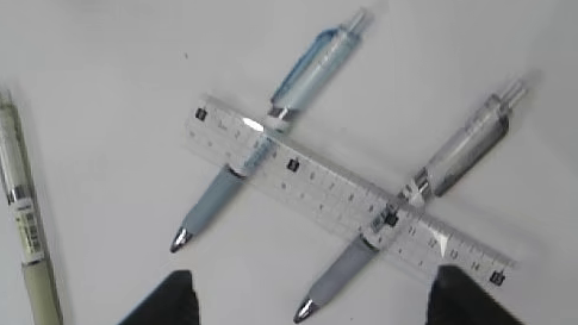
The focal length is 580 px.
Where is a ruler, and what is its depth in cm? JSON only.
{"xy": [308, 183], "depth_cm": 26.4}
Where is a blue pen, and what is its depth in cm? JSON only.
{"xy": [334, 44], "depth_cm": 25.4}
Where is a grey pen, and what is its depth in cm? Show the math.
Location: (485, 127)
Edge pixels: (302, 321), (529, 82)
Span in pixels = sqrt((529 - 302)**2 + (321 - 82)**2) = 330 px
Actual span ~ 14.7 cm
Depth = focal length * actual span / span in pixels = 580 * 14.7 / 330 = 25.8 cm
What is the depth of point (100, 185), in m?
0.301
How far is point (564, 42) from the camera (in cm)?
23.8
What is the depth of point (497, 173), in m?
0.251
